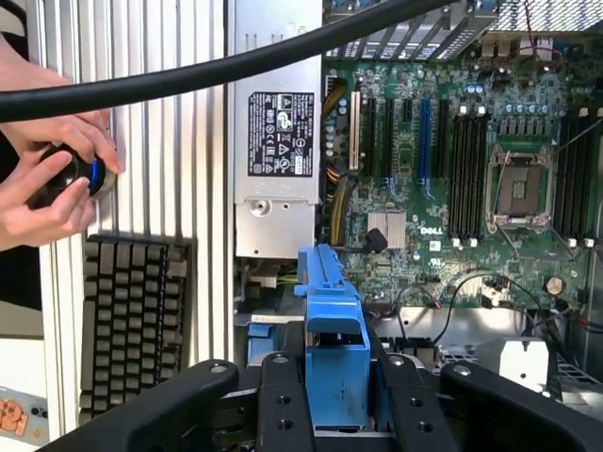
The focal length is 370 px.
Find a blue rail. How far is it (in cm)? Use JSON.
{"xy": [334, 325], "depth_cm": 11.7}
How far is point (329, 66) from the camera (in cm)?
42.7
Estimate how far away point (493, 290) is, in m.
0.451
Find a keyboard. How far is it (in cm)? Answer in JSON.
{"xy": [132, 320], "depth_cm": 44.5}
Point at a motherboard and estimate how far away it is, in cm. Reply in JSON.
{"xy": [471, 188], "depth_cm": 43.7}
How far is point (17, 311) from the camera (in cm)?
72.6
